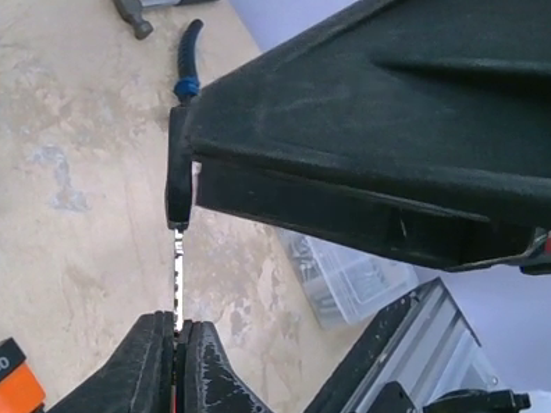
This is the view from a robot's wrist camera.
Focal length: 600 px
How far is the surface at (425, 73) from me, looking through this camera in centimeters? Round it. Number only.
10

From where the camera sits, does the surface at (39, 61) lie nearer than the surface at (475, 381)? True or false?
True.

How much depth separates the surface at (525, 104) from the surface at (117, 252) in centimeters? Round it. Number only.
33

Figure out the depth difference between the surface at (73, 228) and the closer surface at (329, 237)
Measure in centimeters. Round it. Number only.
23

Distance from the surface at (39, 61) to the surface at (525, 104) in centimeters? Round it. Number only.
43

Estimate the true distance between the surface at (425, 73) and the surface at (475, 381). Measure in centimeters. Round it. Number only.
68

